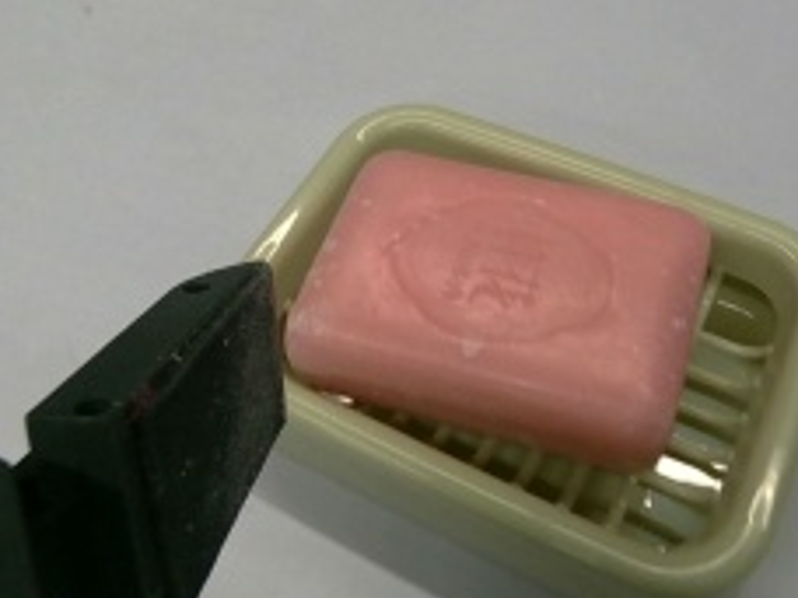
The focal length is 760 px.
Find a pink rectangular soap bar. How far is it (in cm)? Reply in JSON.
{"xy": [502, 295], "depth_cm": 14.6}
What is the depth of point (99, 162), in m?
0.227
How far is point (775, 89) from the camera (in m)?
0.229
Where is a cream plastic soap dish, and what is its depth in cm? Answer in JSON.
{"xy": [771, 505], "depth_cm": 13.6}
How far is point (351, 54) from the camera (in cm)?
24.6
